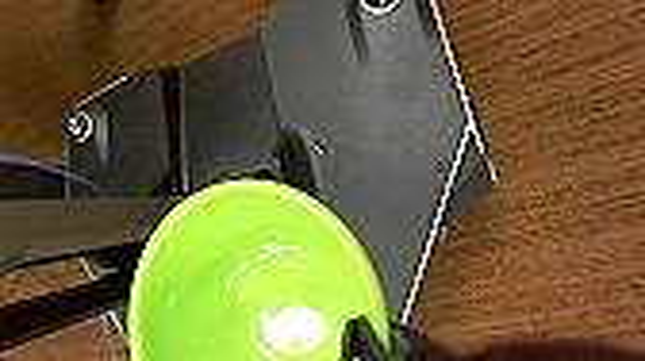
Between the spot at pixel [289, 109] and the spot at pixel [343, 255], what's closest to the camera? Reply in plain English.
Of the spot at pixel [289, 109] and the spot at pixel [343, 255], nearest the camera position is the spot at pixel [343, 255].

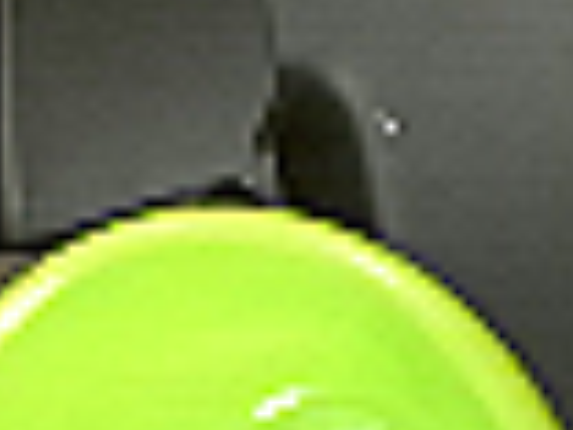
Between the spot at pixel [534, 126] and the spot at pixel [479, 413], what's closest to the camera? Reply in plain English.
Of the spot at pixel [534, 126] and the spot at pixel [479, 413], nearest the camera position is the spot at pixel [479, 413].

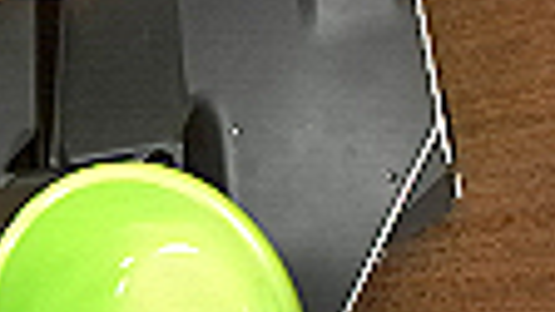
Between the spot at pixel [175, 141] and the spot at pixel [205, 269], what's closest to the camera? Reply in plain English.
Of the spot at pixel [175, 141] and the spot at pixel [205, 269], nearest the camera position is the spot at pixel [205, 269].

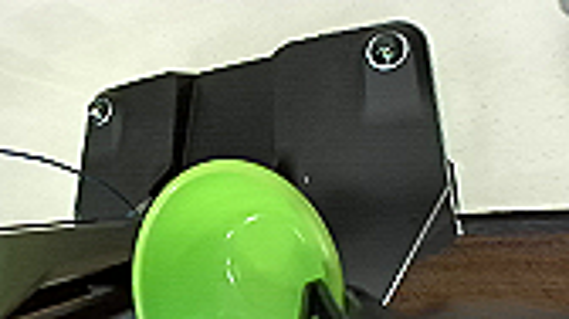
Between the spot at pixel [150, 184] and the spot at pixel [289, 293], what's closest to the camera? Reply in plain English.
Of the spot at pixel [150, 184] and the spot at pixel [289, 293], nearest the camera position is the spot at pixel [289, 293].

